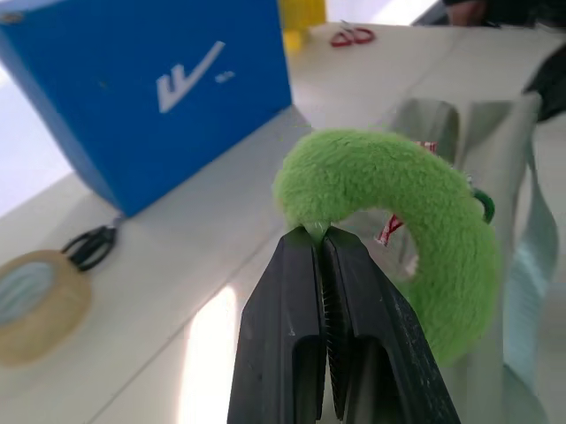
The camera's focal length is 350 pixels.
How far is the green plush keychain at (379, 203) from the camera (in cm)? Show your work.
True size ≈ 6.6 cm
Endpoints: (306, 135), (492, 308)
Size in pixels = √((492 - 306)² + (308 - 135)²) = 254 px
Depth = focal length · true size / size in pixels = 350 · 6.6 / 254 = 9.1 cm
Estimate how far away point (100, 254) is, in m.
0.402
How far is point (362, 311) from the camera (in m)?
0.064
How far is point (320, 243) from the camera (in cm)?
8.9
